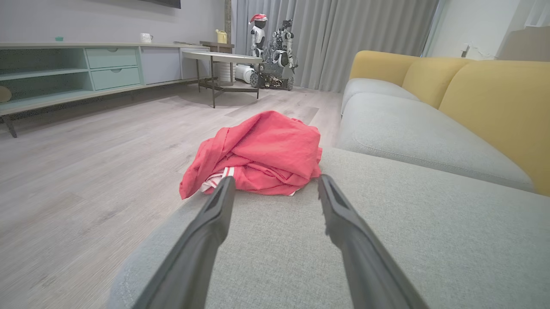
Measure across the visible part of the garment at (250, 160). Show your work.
Physical size ≈ 12.2 cm
Opposite edges: (249, 118), (251, 192)
Apparent size = √((251 − 249)² + (192 − 118)²) = 74 px
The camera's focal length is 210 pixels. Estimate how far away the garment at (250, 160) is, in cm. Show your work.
Depth = focal length × physical size ÷ apparent size = 210 × 12.2 ÷ 74 = 34.6 cm
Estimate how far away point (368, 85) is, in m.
1.970
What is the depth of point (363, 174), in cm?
40.3
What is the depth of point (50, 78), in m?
1.448
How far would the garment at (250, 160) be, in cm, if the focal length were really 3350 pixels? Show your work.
Depth = focal length × physical size ÷ apparent size = 3350 × 12.2 ÷ 74 = 552.3 cm
